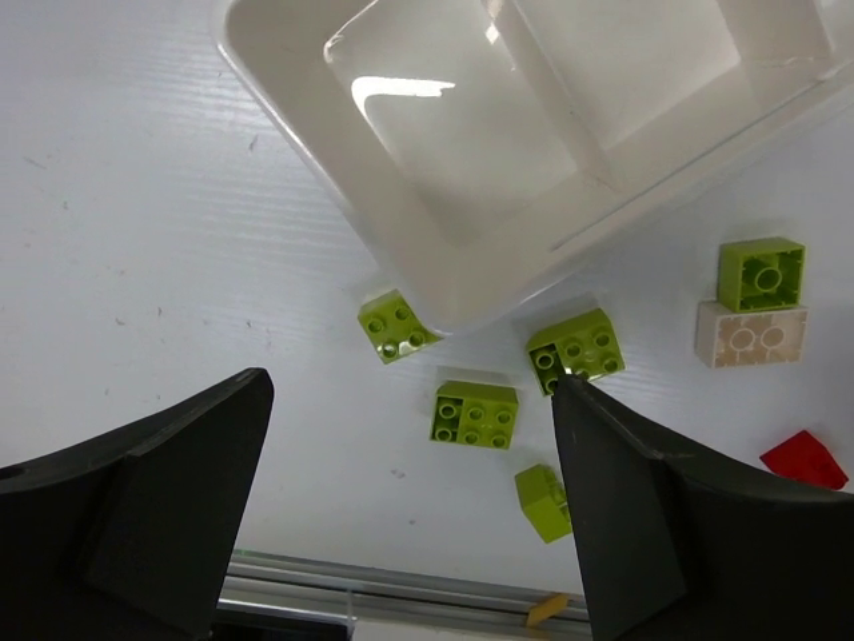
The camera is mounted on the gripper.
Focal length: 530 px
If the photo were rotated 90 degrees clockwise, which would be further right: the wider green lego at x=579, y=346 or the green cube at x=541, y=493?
The wider green lego
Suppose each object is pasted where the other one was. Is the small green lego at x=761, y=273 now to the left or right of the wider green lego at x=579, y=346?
Left
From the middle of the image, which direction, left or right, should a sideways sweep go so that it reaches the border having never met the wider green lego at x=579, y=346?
Left
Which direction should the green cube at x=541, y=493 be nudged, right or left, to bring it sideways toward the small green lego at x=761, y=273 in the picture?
Right
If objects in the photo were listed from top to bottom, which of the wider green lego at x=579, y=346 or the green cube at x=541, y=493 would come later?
The green cube
